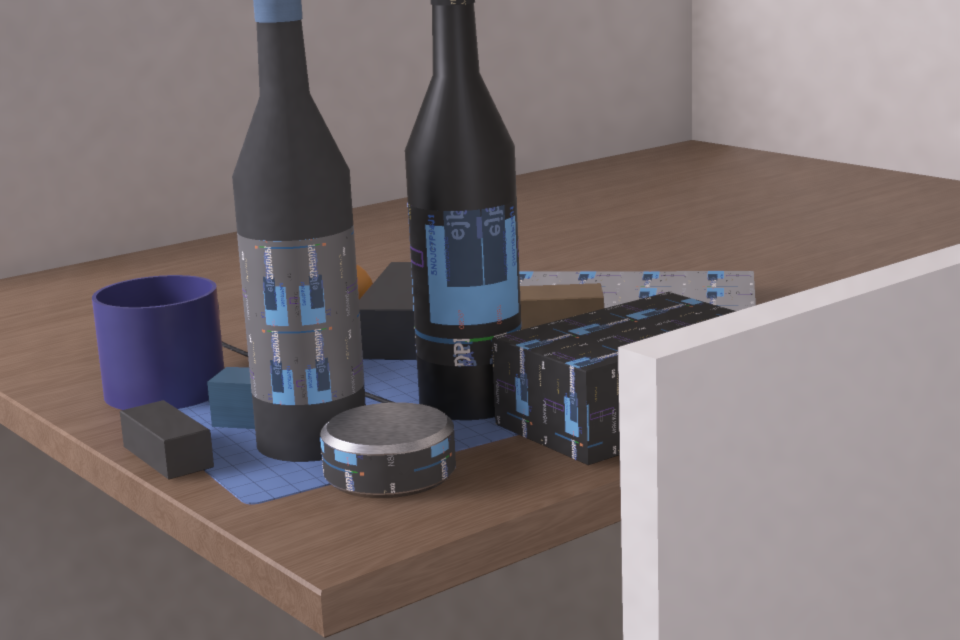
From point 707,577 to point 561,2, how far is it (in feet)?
4.521

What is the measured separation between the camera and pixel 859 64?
1833 mm

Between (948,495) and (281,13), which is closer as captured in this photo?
(948,495)

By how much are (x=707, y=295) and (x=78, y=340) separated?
53.4cm

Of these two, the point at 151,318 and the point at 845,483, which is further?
the point at 151,318

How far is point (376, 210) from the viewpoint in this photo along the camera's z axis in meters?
1.735

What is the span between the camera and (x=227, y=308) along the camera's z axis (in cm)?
137.0

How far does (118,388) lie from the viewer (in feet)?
3.650

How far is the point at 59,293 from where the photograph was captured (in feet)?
4.739

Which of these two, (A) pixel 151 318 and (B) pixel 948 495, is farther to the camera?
(A) pixel 151 318

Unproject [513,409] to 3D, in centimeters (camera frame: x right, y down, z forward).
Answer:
(2.3, 6.1, 103.1)

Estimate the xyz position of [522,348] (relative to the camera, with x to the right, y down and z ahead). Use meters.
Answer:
(0.028, 0.019, 1.008)

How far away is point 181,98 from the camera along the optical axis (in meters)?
1.590

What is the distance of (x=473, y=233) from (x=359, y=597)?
28.9cm

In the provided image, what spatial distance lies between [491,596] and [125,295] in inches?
38.54

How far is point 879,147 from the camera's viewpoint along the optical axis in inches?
72.26

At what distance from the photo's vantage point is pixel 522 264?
4.838ft

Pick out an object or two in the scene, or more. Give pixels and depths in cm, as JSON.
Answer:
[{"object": "can", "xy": [388, 450], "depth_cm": 92.8}, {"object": "mug", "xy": [158, 340], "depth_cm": 109.5}]
